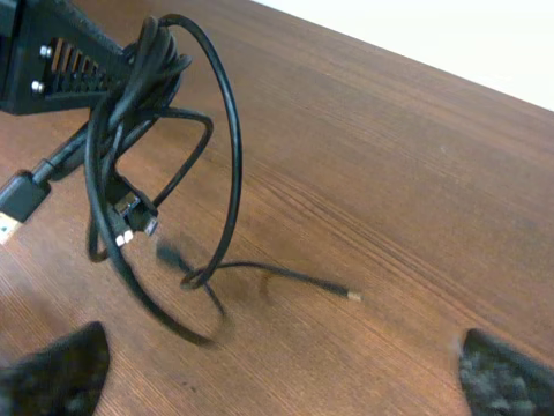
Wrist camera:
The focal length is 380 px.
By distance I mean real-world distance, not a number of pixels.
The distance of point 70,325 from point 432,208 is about 41.5 centimeters.
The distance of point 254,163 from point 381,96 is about 25.2 centimeters.
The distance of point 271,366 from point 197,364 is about 6.7 centimeters.
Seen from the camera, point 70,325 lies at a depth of 36.6 centimeters.
